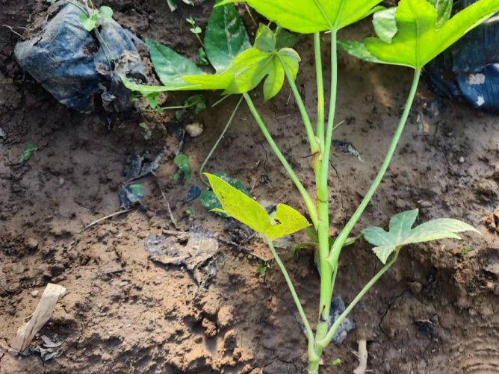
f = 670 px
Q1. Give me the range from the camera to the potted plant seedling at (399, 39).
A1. Somewhere near 0.49 metres.

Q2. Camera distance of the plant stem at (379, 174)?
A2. The depth is 0.49 metres.

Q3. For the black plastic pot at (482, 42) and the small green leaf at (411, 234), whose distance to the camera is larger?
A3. The black plastic pot lies farther out.

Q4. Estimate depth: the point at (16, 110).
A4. Maybe 0.50 metres.

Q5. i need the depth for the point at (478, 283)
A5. I'd say 0.51 metres.

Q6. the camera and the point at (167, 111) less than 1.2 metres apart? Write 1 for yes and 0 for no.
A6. 1

